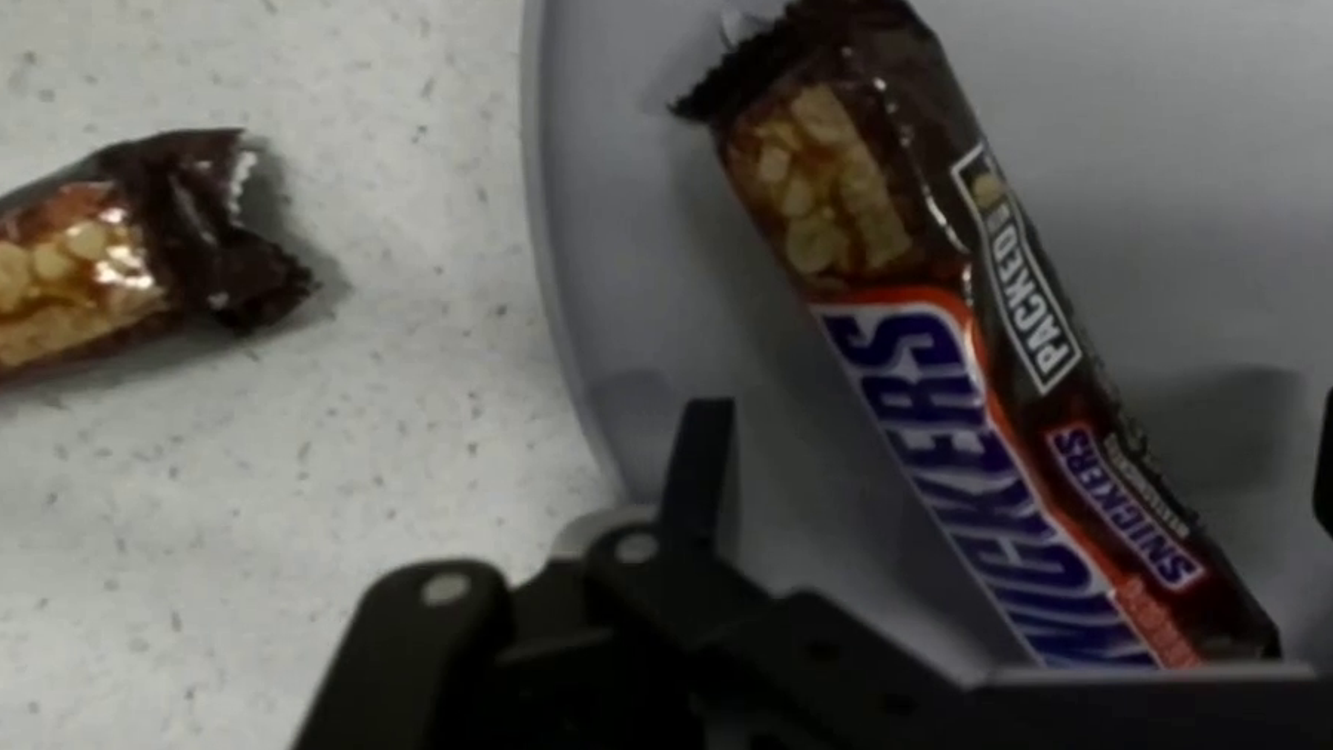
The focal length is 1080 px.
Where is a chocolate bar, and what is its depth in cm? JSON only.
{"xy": [878, 197], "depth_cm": 14.2}
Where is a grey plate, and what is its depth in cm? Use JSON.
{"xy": [1299, 9], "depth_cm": 15.3}
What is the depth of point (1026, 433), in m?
0.15
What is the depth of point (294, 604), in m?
0.20
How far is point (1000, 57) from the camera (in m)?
0.16
